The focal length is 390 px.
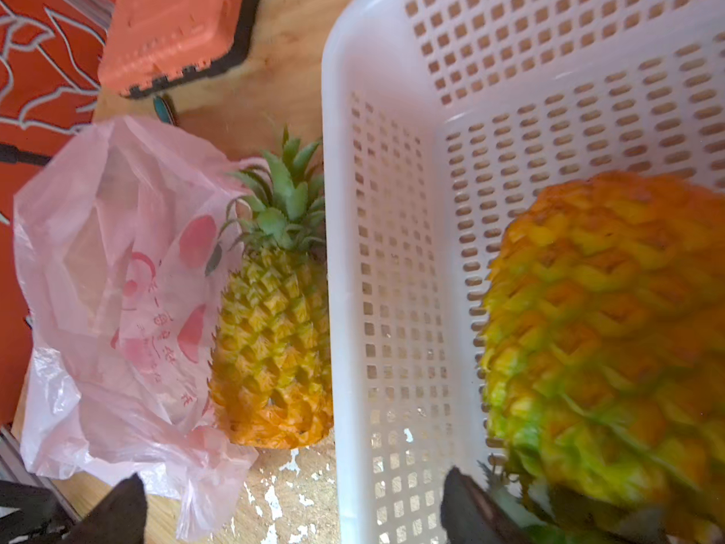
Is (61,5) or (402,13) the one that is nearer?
(402,13)

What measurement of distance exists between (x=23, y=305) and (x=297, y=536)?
64.8 cm

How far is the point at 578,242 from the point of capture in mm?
177

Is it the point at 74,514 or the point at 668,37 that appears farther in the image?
the point at 74,514

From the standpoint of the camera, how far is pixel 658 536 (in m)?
0.13

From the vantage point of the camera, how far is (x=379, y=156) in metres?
0.25

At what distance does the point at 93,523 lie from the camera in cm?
6.8

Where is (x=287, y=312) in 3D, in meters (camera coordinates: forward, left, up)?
(0.249, 0.051, -0.025)

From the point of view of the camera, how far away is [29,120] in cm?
58.3

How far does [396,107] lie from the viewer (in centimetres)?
27.4

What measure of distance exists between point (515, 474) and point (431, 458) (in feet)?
0.22

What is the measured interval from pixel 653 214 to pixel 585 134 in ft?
0.40

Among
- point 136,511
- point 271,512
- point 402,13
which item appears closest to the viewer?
point 136,511

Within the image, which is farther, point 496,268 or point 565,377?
point 496,268

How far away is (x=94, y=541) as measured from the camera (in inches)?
2.54

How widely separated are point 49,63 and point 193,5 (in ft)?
1.31

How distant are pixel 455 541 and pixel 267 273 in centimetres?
19.2

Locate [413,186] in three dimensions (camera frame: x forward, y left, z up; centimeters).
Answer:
(27.8, -3.2, 5.5)

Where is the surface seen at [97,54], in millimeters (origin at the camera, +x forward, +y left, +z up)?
(671, 511, 393)

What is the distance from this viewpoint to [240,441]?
243 mm

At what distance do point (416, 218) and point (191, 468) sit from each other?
8.83 inches

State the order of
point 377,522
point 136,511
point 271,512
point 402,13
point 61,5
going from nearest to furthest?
point 136,511 → point 377,522 → point 402,13 → point 271,512 → point 61,5

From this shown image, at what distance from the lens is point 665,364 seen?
0.486ft
